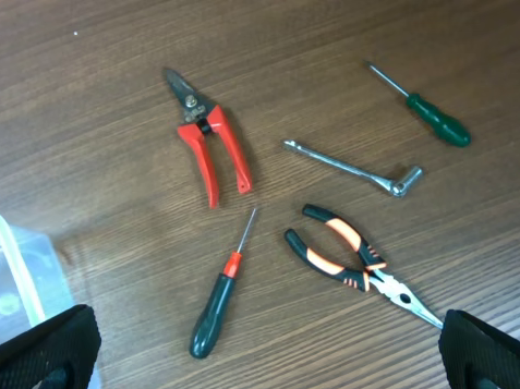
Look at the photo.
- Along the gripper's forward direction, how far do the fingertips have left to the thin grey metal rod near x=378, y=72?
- 13 inches
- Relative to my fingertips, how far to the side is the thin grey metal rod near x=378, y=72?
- Right by 5 inches
